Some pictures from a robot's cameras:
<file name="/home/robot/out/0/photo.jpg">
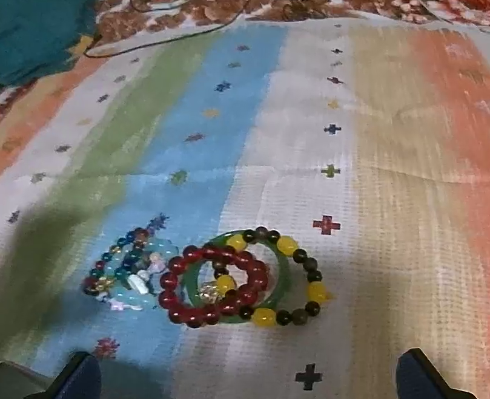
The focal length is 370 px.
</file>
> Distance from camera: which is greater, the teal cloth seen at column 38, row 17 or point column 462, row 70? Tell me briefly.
The teal cloth seen at column 38, row 17, it's more distant.
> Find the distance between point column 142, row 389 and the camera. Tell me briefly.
It's about 20.6 centimeters away.
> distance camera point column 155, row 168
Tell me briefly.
Close to 36.4 centimeters.
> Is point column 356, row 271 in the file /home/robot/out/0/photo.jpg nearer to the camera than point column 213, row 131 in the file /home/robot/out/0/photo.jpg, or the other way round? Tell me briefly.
Going with point column 356, row 271 in the file /home/robot/out/0/photo.jpg.
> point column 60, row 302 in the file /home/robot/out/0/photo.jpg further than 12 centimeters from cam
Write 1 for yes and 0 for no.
1
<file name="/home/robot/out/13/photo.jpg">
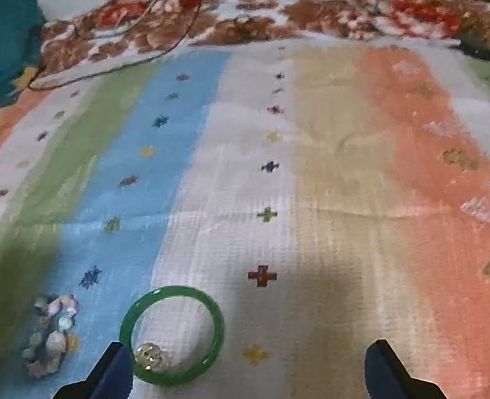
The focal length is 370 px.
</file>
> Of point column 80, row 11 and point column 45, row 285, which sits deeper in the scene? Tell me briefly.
Point column 80, row 11, by depth.
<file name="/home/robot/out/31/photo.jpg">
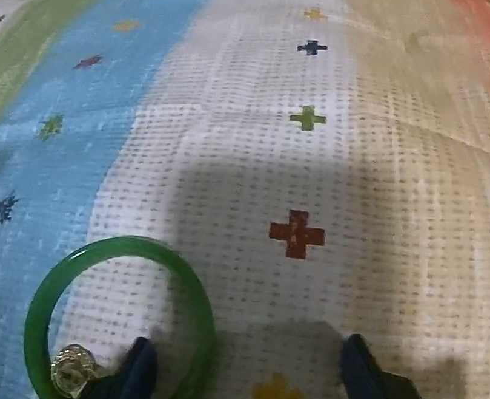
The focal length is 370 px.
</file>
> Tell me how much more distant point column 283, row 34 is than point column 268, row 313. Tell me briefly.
Depth difference is 9.6 centimeters.
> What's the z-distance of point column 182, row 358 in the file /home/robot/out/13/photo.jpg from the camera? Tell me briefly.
21.8 centimeters.
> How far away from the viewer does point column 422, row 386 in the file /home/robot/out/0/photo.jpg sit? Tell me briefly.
Maybe 8.4 centimeters.
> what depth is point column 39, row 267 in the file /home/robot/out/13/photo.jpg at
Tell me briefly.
I'd estimate 29.6 centimeters.
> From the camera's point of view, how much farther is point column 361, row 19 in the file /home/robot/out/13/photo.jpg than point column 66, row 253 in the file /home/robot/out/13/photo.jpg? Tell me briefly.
32.9 centimeters behind.
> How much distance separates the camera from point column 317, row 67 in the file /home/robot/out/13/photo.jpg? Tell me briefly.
It's roughly 50.8 centimeters from the lens.
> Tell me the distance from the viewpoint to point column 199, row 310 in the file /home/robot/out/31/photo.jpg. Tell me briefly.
Depth: 11.9 centimeters.
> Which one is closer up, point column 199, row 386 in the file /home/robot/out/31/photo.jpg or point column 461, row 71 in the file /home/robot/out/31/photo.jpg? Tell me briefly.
Point column 199, row 386 in the file /home/robot/out/31/photo.jpg is nearer.
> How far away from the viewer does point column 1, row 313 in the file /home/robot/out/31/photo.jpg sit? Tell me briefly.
Somewhere near 12.5 centimeters.
